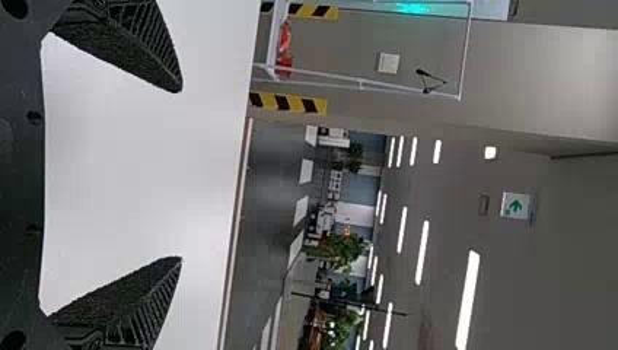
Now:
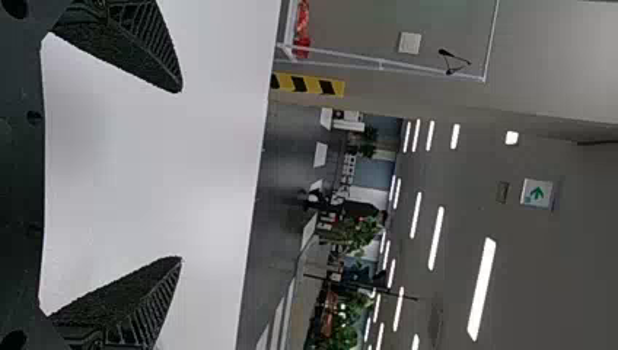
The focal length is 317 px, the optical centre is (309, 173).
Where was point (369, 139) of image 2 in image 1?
[354, 155]
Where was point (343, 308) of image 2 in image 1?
[332, 326]
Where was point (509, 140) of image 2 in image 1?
[488, 155]
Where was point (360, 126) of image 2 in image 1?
[345, 142]
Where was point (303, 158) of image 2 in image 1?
[289, 175]
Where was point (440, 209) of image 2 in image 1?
[426, 223]
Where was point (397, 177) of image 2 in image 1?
[383, 192]
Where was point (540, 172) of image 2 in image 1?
[517, 185]
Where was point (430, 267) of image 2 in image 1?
[417, 281]
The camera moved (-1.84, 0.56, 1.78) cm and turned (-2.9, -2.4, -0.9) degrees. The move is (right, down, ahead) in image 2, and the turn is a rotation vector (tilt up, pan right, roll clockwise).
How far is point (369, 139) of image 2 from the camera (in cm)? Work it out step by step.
Match in image 1: (354, 155)
Lens distortion: small
Corrected for the turn = (354, 155) rotated by (2.9, 2.4, 0.9) degrees = (368, 139)
Shift in x = 368 - 369 = -1 px, too small to triangulate
Depth by eye ≈ 1330.6 cm
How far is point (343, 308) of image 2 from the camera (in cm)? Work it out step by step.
Match in image 1: (332, 326)
Lens distortion: small
Corrected for the turn = (332, 326) rotated by (2.9, 2.4, 0.9) degrees = (342, 308)
Shift in x = 342 - 343 = -1 px, too small to triangulate
Depth by eye ≈ 1181.6 cm
